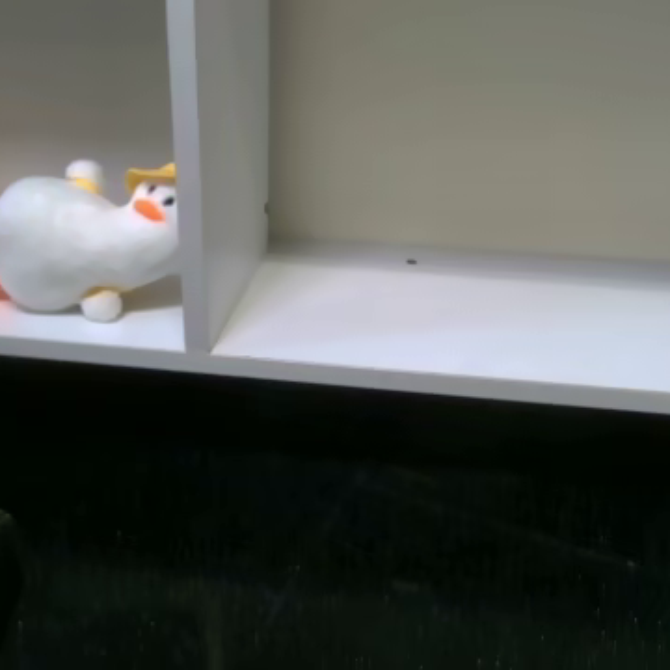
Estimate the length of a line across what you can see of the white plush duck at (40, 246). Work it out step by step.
Actual size ≈ 7.4 cm
Opposite edges: (38, 309), (44, 177)
Size in pixels = sqrt((44 - 38)^2 + (309 - 177)^2) = 132 px
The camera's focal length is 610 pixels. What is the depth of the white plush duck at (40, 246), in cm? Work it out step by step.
Depth = focal length * actual size / size in pixels = 610 * 7.4 / 132 = 34.2 cm
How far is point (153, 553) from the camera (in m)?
0.313
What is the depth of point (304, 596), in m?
0.293
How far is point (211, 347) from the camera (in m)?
0.322
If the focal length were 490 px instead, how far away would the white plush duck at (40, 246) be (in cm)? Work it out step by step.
Depth = focal length * actual size / size in pixels = 490 * 7.4 / 132 = 27.5 cm
